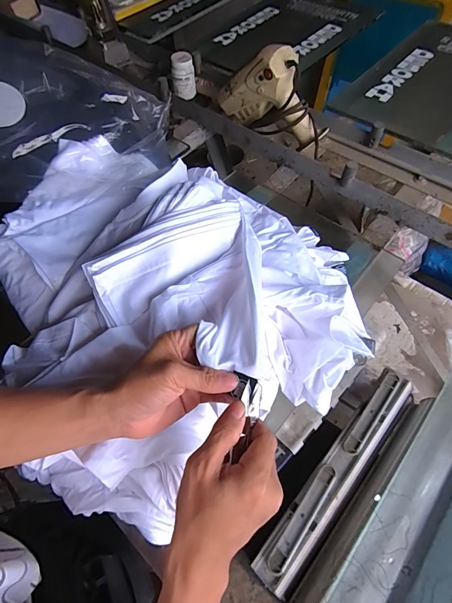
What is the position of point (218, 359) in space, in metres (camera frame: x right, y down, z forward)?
(-0.007, 0.054, 0.313)

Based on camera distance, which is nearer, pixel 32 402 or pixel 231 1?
pixel 32 402

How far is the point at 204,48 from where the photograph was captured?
3.679 ft

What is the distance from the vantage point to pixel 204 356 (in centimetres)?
31.4

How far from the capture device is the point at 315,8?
121.0 cm

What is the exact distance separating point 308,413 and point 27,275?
77.1 cm

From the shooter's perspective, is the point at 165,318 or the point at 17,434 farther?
the point at 165,318

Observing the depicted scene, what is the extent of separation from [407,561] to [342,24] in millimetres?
1452

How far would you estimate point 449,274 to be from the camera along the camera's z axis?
58.92 inches

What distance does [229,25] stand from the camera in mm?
1163

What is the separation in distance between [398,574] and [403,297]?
1.040 meters

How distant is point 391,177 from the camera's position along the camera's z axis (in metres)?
0.752

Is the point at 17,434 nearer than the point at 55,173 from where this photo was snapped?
Yes

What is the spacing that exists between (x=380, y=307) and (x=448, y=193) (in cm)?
58.5

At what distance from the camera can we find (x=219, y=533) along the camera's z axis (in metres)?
0.262

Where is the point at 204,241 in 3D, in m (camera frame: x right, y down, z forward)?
(-0.029, -0.082, 0.453)

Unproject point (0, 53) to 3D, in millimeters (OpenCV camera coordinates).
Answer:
(-455, -500, 658)

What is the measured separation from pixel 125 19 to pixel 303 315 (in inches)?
57.85

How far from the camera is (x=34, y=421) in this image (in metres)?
0.300

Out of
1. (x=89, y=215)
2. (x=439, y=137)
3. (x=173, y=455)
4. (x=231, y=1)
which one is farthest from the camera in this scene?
(x=231, y=1)

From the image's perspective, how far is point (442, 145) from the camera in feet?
2.571

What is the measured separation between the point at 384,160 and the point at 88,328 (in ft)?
2.359

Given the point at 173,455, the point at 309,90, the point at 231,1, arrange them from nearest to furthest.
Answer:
the point at 173,455, the point at 231,1, the point at 309,90
